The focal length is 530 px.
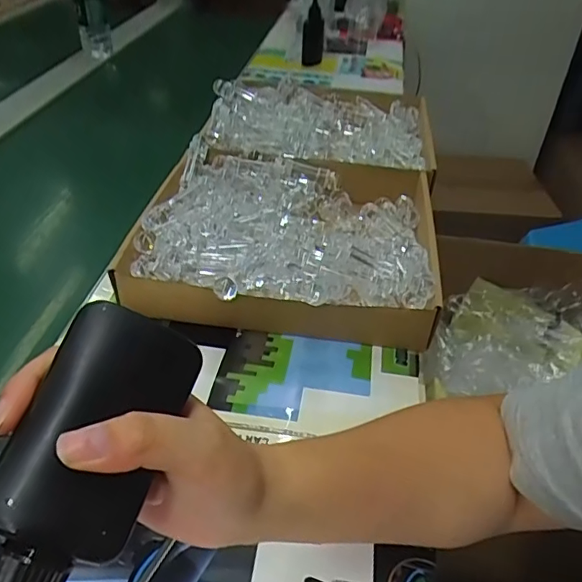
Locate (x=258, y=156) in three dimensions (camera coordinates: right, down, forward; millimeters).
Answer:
(-41, -170, 667)

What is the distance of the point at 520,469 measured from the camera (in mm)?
332

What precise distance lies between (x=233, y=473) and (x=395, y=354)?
0.296 meters

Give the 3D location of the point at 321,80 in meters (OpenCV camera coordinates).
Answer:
(0.065, -0.445, 1.120)

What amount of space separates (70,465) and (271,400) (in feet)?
0.887

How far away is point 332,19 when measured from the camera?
1.388m

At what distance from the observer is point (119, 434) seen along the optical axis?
7.56 inches

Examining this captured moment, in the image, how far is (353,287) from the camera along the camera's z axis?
0.487 m

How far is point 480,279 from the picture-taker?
2.725 ft

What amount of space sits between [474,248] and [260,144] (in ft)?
1.171

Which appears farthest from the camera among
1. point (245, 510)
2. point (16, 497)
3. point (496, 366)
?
point (496, 366)

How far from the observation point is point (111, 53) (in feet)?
3.931

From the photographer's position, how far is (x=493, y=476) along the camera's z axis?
33.5 cm

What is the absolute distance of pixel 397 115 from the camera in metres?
0.856

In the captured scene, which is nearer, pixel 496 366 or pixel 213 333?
pixel 213 333

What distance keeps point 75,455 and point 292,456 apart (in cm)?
12.3

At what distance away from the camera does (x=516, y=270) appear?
31.81 inches

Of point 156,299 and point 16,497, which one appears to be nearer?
point 16,497

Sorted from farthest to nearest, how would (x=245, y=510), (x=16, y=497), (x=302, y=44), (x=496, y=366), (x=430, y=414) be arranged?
(x=302, y=44)
(x=496, y=366)
(x=430, y=414)
(x=245, y=510)
(x=16, y=497)

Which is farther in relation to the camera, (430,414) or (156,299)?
(156,299)

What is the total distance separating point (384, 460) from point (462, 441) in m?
0.068

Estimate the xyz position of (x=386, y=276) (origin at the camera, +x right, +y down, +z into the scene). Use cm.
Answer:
(8.7, -1.3, 48.3)

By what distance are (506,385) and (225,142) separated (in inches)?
19.67
